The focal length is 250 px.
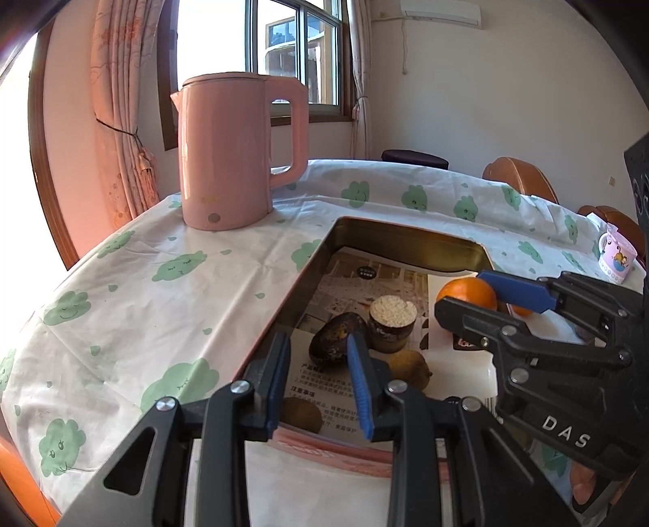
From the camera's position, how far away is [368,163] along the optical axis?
1.295 ft

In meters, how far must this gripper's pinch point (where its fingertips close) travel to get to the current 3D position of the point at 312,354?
0.022

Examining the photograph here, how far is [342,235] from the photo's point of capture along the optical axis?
0.247 m

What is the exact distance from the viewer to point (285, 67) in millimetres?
1238

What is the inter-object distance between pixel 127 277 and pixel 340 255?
24.0 centimetres

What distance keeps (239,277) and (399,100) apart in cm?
257.3

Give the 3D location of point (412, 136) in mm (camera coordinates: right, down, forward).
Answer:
(945, -1406, 2061)

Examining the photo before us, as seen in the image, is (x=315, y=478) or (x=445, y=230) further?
(x=445, y=230)

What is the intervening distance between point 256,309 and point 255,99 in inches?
10.11

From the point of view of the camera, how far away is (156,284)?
0.222 m

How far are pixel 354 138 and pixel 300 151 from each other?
2.113m

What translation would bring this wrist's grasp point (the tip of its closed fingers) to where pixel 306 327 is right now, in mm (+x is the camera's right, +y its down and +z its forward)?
(-8, 3, 53)

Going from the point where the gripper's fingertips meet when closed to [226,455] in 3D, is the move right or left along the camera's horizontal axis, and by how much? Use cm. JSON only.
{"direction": "left", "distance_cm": 2.3}

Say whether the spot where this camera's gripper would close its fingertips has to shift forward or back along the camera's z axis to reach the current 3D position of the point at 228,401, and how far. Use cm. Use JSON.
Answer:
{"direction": "back", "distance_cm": 6.0}

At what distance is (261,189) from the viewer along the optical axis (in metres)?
0.328

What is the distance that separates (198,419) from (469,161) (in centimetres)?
268.3

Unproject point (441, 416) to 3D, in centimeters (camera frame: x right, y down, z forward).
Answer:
(4.0, 4.6, 6.4)

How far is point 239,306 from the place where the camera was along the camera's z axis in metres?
0.202

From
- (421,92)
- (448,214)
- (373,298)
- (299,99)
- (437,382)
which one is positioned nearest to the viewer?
(437,382)

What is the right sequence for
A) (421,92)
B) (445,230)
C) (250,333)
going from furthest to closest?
(421,92) → (445,230) → (250,333)

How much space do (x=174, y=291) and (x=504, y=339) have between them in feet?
0.841

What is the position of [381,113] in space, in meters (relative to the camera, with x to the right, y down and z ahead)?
(0.650, -1.662, 2.051)

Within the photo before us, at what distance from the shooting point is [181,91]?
215mm

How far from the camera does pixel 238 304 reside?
204mm

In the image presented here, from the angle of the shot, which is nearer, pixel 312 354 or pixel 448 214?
pixel 312 354

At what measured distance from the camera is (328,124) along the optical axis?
1.711 metres

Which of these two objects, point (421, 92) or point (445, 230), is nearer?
point (445, 230)
